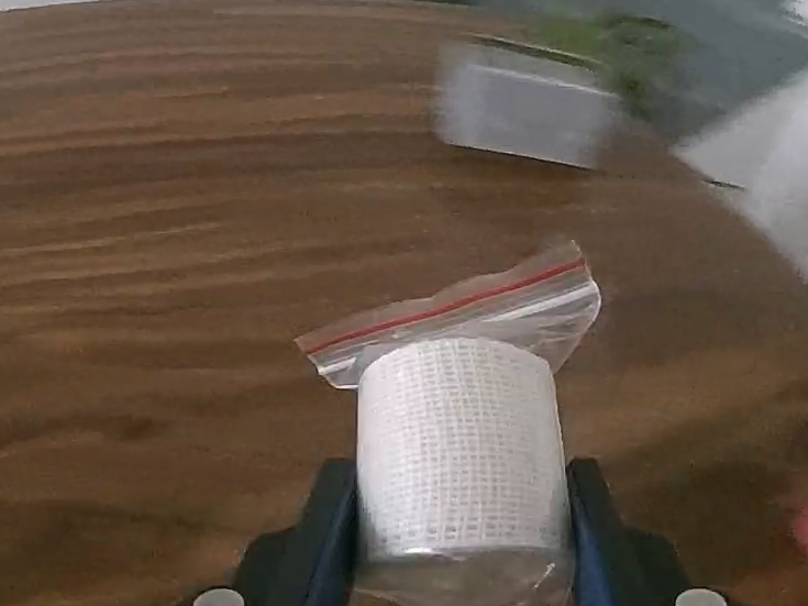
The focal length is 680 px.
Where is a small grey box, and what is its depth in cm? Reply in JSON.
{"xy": [508, 97], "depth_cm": 44.6}
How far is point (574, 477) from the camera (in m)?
0.114
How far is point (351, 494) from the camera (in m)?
0.109
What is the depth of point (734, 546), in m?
0.261
